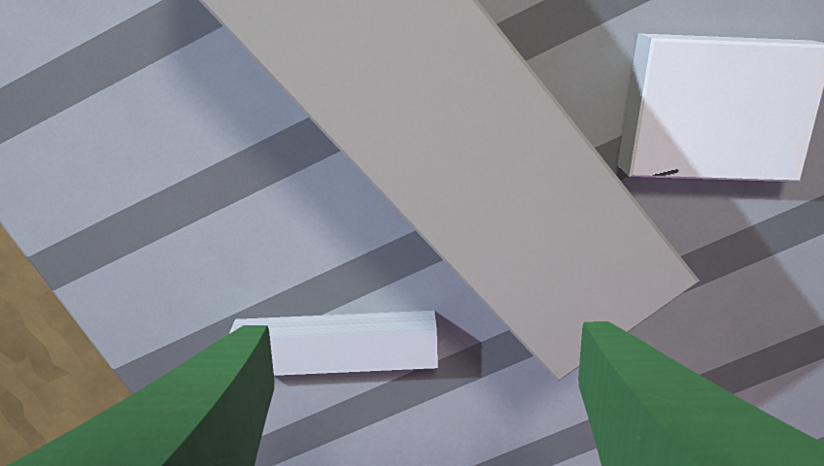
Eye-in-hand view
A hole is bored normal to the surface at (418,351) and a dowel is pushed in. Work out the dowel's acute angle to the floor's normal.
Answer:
0°
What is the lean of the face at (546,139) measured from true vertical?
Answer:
90°
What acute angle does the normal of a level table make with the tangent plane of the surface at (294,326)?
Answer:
0°
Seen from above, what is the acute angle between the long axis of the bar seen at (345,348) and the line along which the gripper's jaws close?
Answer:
1°
